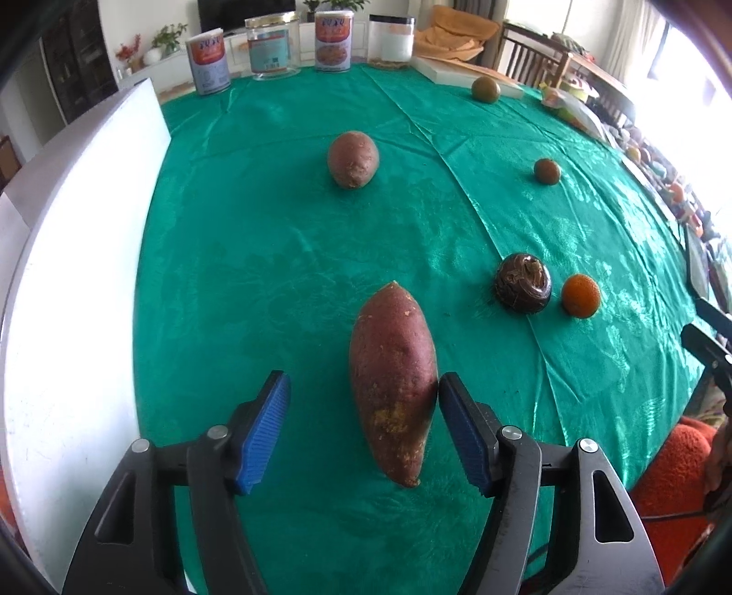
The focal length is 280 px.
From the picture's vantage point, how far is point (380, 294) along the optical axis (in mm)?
129

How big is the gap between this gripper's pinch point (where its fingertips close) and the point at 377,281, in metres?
0.064

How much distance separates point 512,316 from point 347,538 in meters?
0.163

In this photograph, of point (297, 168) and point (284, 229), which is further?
point (297, 168)

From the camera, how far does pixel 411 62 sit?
403 millimetres

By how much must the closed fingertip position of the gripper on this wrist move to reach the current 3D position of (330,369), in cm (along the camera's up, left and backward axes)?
(0.0, 1.7, -1.6)

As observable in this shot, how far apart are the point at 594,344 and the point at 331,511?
0.209 m

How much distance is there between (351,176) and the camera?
0.180m

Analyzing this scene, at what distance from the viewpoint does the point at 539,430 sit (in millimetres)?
131

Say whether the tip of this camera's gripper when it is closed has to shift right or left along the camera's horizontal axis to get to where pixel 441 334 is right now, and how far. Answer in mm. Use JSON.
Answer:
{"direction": "right", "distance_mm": 46}

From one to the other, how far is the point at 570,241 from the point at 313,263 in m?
0.227

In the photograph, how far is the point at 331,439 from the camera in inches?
5.08

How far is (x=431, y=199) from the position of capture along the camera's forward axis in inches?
8.29

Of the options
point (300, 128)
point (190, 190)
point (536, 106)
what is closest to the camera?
point (190, 190)

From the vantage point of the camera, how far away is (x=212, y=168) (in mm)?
222

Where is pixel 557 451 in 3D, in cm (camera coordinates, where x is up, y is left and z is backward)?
(-4.9, -6.4, -6.7)

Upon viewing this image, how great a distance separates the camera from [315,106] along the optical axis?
11.29 inches

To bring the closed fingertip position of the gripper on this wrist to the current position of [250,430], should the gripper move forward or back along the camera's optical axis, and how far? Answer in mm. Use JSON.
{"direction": "back", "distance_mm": 54}

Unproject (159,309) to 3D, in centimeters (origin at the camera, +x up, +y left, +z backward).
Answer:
(-0.4, 13.6, -15.4)

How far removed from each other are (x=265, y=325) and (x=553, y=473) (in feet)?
0.505

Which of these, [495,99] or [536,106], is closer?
[495,99]

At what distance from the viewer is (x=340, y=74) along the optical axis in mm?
359

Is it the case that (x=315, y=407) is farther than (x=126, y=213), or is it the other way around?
(x=126, y=213)

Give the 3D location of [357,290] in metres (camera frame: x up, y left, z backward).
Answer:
(0.008, 0.003, -0.168)

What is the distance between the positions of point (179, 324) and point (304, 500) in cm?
12.6

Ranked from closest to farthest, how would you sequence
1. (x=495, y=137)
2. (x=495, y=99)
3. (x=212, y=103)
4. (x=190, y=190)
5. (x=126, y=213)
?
(x=126, y=213), (x=190, y=190), (x=495, y=137), (x=212, y=103), (x=495, y=99)

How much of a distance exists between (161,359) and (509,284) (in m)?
0.219
